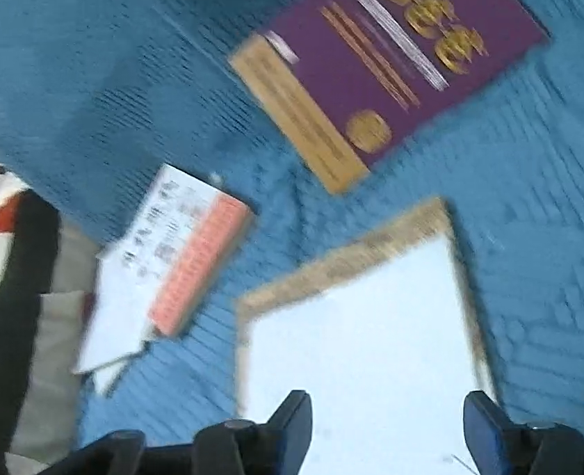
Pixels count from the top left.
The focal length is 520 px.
[request] Camera distance of the large tan-edged book at (363,364) in m? A rough figure will do. Format: JSON
[reply] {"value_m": 0.29}
[request] Next: pixel (350,446) or pixel (247,172), which is closer to the camera? Format: JSON
[reply] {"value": "pixel (350,446)"}
[request] which one closer to camera, pixel (224,26) or pixel (153,279)? Format: JSON
[reply] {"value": "pixel (224,26)"}
[request] Checking: how far is pixel (242,5) from my camera right now in m? A rough figure will do. Format: JSON
[reply] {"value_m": 0.40}
[request] How far do you reckon pixel (242,5) is from the large tan-edged book at (363,364) in m? A rough figure will do. Format: JSON
[reply] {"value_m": 0.30}
[request] Which one is deeper in the image, pixel (415,49) or pixel (107,146)? Format: JSON
[reply] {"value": "pixel (107,146)"}
